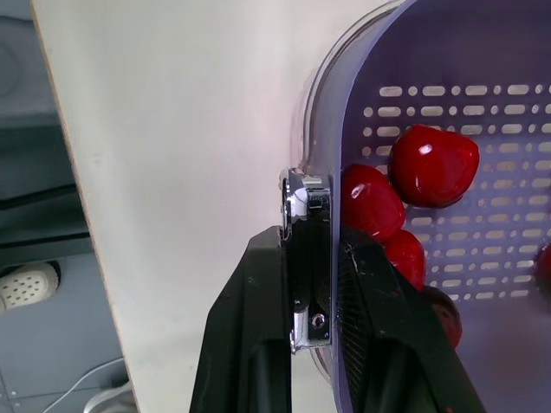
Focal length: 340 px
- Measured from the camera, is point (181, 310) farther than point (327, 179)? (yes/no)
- yes
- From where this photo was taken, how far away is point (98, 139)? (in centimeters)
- about 16.6 cm
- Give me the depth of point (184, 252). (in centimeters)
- about 18.4 cm
